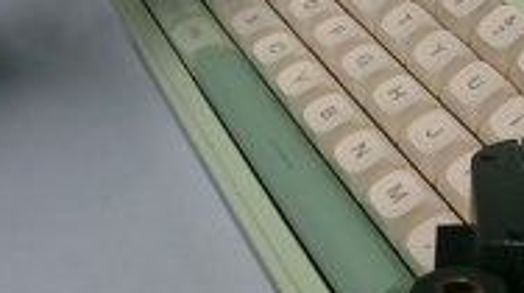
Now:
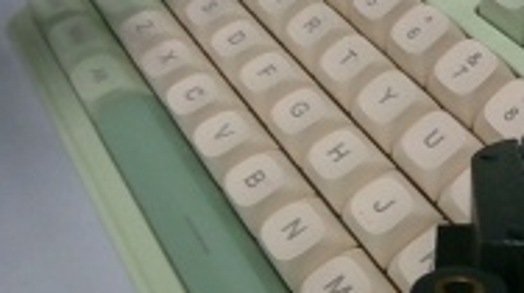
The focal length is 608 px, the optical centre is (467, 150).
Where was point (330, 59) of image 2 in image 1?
[389, 21]
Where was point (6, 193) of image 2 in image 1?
[110, 134]
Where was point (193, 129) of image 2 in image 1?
[277, 74]
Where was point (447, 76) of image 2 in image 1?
[487, 34]
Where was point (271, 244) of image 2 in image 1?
[343, 160]
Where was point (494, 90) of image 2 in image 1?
out of view
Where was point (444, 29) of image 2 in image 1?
out of view
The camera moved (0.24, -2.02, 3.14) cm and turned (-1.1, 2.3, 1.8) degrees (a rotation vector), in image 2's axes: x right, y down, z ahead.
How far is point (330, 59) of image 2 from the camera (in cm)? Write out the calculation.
In image 1: (389, 21)
Lens distortion: small
With the camera's turn undone = (389, 21) rotated by (1.1, -2.3, -1.8) degrees = (359, 11)
Parallax in y = 11 - 59 = -48 px
Pixels from centre = 11 - 150 = -139 px
Depth = (focal length · move down - pixels from centre · move ahead) / parallax = (608 · (-2.02) - (-139) · 3.14) / (-48) = (-1228.16 - (-436.46)) / (-48) = -791.7 / (-48) = 16.5 cm
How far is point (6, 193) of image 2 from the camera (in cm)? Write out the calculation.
In image 1: (110, 134)
Lens distortion: small
With the camera's turn undone = (110, 134) rotated by (1.1, -2.3, -1.8) degrees = (76, 134)
Parallax in x = 76 - 6 = 70 px
Pixels from centre = 76 - 467 = -391 px
Depth = (focal length · move right - pixels from centre · move ahead) / parallax = (608 · 0.24 - (-391) · 3.14) / 70 = (145.92 - (-1227.74)) / 70 = 1373.66 / 70 = 19.6 cm
